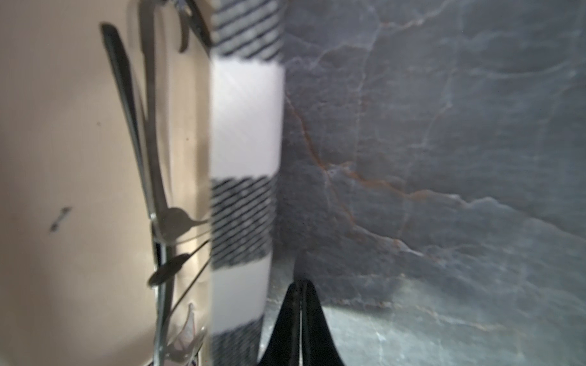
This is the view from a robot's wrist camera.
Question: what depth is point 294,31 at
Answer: 6.7 centimetres

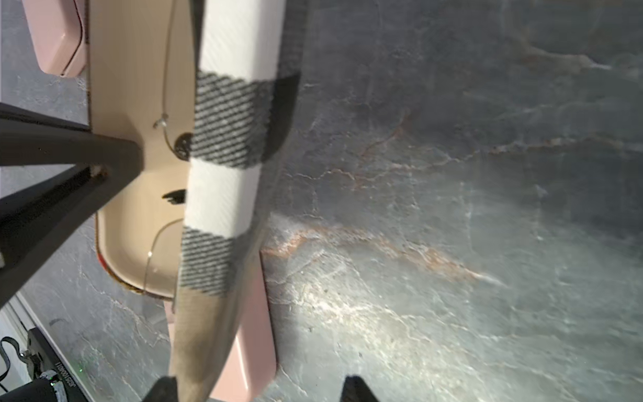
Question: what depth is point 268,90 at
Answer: 6.7 centimetres

